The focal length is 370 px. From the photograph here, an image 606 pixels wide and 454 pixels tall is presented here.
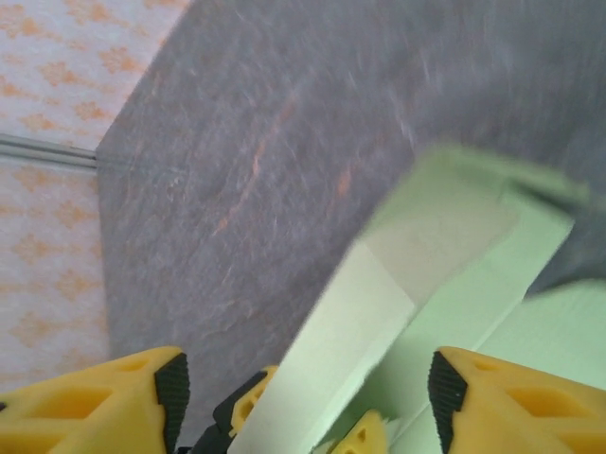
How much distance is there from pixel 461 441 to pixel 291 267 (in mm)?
249

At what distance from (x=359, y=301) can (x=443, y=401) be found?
0.062 meters

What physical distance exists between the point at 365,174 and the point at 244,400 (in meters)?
0.170

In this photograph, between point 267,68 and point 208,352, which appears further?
point 208,352

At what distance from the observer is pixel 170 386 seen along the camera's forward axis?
0.272 ft

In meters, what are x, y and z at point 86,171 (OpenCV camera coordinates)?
(-0.458, -0.109, 0.764)

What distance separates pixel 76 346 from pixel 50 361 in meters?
0.042

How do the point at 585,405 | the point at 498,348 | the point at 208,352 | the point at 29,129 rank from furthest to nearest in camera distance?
the point at 29,129, the point at 208,352, the point at 498,348, the point at 585,405

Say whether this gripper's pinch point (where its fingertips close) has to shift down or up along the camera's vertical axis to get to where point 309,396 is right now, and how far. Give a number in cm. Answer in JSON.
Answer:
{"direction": "down", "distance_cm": 4.0}

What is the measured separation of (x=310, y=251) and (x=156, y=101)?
0.378 m

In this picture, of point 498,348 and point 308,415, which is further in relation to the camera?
point 498,348

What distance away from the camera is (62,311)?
648mm

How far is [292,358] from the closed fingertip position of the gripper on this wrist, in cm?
8.1

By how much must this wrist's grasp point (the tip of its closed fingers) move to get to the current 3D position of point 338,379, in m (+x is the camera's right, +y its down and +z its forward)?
(0.012, 0.028, 0.056)

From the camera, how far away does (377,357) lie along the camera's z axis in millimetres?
137

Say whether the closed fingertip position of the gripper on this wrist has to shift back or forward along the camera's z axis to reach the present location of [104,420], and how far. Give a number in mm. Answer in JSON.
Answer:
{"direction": "back", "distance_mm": 35}

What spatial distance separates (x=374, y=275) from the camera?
0.461 ft

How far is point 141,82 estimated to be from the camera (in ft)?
1.910

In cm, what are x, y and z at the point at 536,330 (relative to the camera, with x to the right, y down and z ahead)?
(11.9, 5.5, 19.0)

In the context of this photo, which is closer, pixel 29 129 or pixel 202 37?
pixel 202 37

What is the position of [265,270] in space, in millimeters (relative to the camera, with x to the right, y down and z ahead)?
(-38, 44, 343)

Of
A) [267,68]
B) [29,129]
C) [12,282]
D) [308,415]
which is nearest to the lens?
[308,415]

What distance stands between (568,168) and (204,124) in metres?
0.369

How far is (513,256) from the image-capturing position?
0.647ft

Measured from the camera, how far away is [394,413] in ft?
0.761

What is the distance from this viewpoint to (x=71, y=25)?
49.2 centimetres

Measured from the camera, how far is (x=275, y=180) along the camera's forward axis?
13.42 inches
